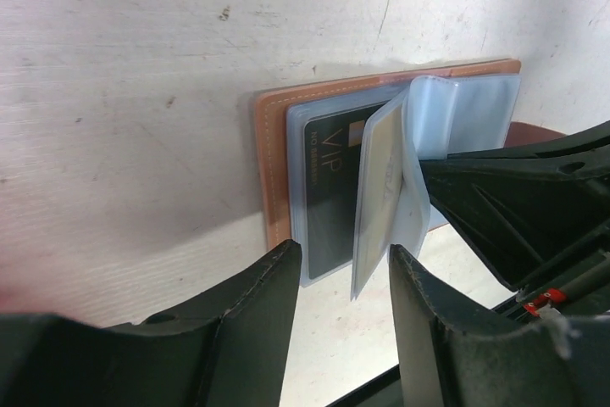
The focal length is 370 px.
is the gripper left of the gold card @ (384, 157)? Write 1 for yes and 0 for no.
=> 1
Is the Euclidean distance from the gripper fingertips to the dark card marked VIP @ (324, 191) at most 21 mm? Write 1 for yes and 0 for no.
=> 0
